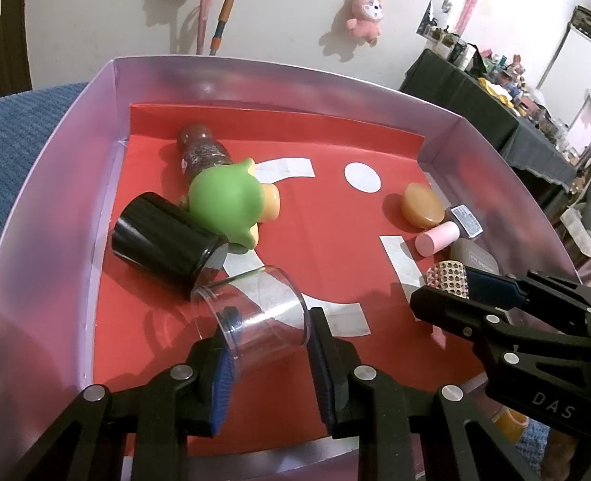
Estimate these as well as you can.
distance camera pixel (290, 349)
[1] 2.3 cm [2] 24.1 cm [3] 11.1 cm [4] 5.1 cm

3

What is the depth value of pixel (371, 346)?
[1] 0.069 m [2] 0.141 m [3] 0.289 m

2

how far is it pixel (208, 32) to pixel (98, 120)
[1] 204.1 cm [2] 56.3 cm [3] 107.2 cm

3

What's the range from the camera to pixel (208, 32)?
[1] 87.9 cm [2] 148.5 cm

1

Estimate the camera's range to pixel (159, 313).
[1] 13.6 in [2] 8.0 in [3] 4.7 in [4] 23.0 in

3

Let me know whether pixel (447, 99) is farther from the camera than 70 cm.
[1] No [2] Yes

2

